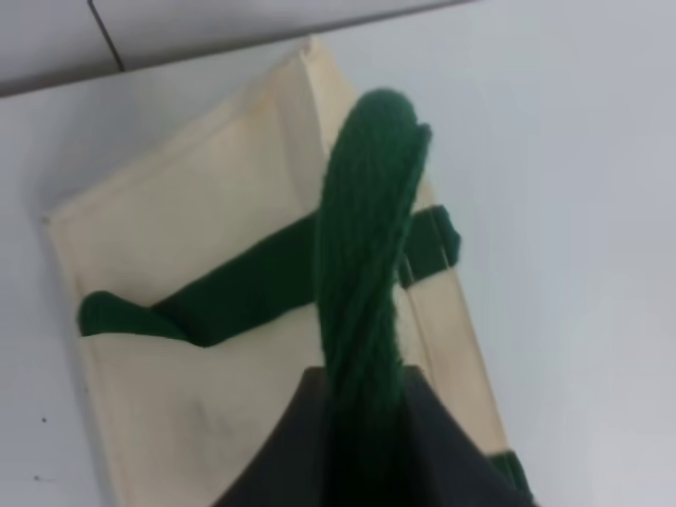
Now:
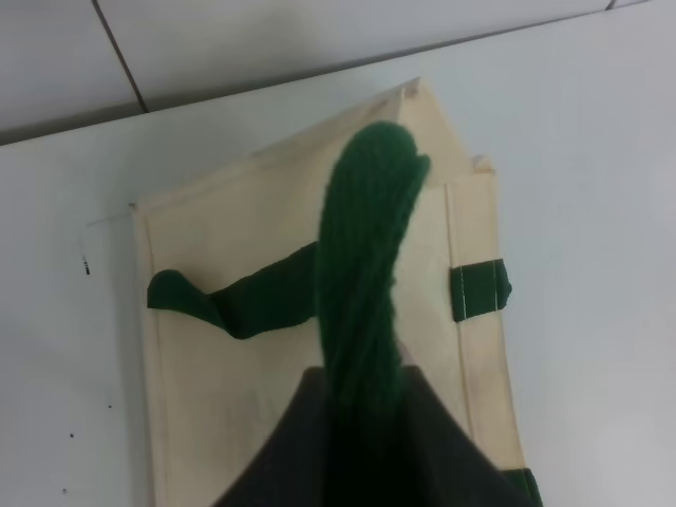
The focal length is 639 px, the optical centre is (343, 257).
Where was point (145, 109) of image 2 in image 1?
[124, 68]
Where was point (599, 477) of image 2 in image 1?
[602, 474]
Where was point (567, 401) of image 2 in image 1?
[571, 394]
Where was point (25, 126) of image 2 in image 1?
out of view
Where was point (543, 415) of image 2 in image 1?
[545, 408]
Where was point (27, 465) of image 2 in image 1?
out of view
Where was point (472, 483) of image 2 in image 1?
on the gripper
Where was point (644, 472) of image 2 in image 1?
[649, 469]
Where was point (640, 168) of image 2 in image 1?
[657, 146]
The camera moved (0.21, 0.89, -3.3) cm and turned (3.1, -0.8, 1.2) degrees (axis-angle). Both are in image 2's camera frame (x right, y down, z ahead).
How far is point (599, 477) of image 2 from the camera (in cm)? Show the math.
In image 1: (602, 474)
Lens distortion: small
Without the rotation = (602, 474) rotated by (-3.1, 0.8, -1.2) degrees = (623, 509)
Disparity in y = 509 − 477 = 32 px
Pixels from centre = 509 − 257 = 252 px
Depth = (focal length × move down − pixels from centre × move ahead) / disparity = (639 × 0.89 − 252 × (-3.3)) / 32 = (568.71 − (-831.6)) / 32 = 1400.31 / 32 = 43.8 cm
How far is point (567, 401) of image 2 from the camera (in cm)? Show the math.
In image 1: (571, 394)
Lens distortion: small
Without the rotation = (571, 394) rotated by (-3.1, 0.8, -1.2) degrees = (587, 426)
Disparity in y = 426 − 401 = 25 px
Pixels from centre = 426 − 257 = 169 px
Depth = (focal length × move down − pixels from centre × move ahead) / disparity = (639 × 0.89 − 169 × (-3.3)) / 25 = (568.71 − (-557.7)) / 25 = 1126.41 / 25 = 45.1 cm
